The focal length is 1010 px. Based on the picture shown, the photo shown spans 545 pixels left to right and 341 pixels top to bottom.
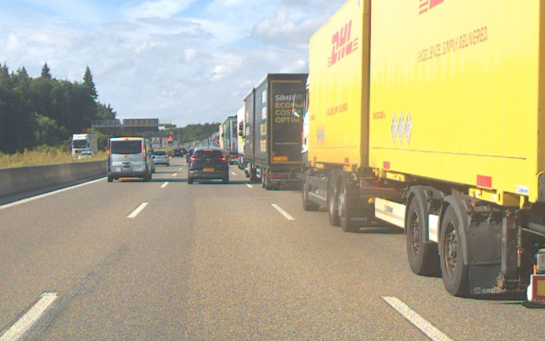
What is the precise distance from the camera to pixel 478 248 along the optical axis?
413 inches

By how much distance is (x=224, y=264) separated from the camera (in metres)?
13.3

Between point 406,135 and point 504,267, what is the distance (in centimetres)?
328

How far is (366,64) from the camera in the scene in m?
16.6

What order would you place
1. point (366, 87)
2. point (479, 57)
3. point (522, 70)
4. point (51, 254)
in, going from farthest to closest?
point (366, 87) → point (51, 254) → point (479, 57) → point (522, 70)

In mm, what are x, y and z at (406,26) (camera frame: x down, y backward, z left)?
(-1835, -13557, -1783)

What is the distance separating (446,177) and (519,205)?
89.2 inches

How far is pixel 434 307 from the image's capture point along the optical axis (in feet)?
32.8

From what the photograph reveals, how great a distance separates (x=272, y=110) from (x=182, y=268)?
2295 centimetres

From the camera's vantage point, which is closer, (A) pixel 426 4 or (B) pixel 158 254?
(A) pixel 426 4

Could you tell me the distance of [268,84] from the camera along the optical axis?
117 ft

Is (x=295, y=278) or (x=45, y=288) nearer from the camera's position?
(x=45, y=288)

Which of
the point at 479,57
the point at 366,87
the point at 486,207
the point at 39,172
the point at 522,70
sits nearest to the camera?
the point at 522,70

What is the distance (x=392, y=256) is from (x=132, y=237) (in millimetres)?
4630

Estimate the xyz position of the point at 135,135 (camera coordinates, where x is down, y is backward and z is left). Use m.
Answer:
(-1.49, -45.60, 6.20)

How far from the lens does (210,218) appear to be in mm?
21639

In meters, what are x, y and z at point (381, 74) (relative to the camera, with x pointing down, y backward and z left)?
(-1.36, -15.13, -1.62)

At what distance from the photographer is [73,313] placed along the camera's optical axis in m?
9.30

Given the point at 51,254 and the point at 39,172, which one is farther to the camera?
the point at 39,172

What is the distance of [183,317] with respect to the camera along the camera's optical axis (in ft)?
29.7

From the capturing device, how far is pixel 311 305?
32.8ft

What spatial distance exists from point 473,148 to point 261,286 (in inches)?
111

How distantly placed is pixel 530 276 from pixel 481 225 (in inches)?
84.8
